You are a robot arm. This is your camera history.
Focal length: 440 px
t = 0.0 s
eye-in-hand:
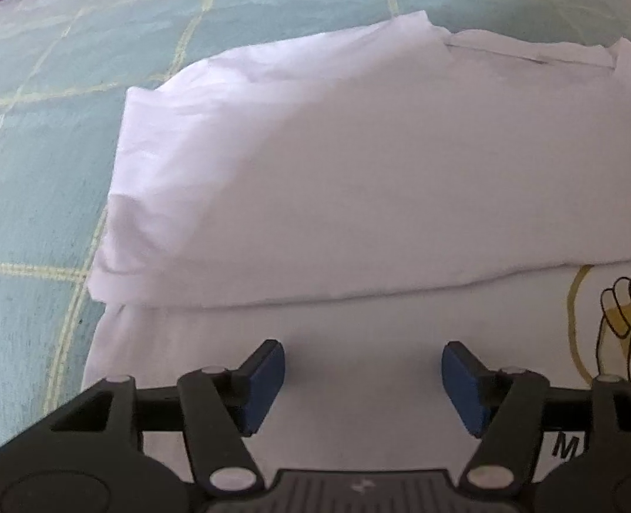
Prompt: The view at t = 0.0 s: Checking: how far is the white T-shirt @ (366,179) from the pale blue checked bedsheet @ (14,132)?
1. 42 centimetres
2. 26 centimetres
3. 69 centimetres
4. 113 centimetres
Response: 2

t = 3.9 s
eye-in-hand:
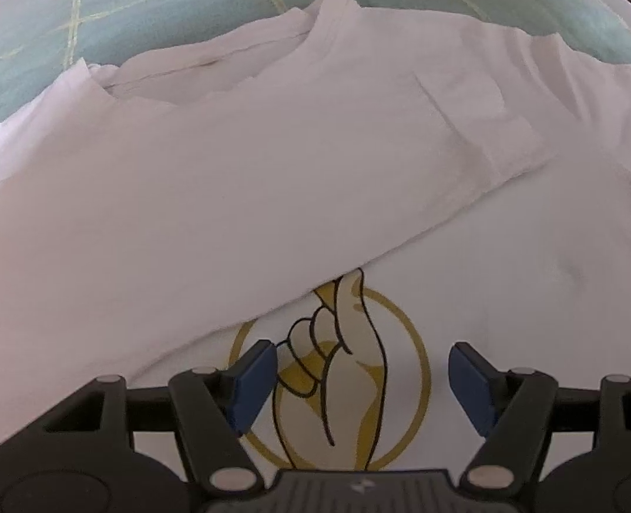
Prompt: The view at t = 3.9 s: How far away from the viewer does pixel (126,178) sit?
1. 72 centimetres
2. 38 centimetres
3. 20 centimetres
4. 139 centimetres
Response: 3

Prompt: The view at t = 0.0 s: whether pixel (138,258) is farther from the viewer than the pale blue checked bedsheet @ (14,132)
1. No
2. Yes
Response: 1

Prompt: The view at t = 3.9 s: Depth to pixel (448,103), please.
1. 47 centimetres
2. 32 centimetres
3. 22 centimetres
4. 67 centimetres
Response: 3

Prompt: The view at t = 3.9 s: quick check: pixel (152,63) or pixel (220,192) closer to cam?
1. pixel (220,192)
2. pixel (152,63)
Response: 1

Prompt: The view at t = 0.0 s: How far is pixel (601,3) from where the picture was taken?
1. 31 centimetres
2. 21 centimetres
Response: 1

